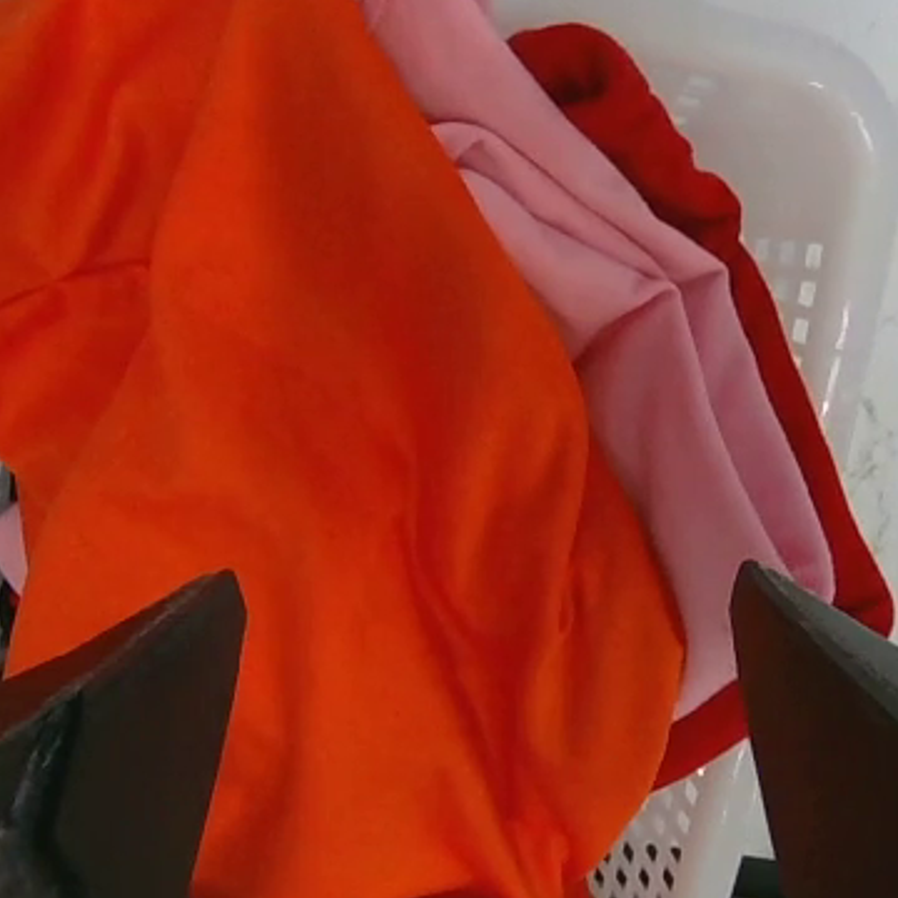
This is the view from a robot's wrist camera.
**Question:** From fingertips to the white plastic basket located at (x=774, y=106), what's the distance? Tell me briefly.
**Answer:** The gap is 0.172 m.

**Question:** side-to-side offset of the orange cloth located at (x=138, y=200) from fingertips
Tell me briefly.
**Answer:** Roughly 0.090 m to the left.

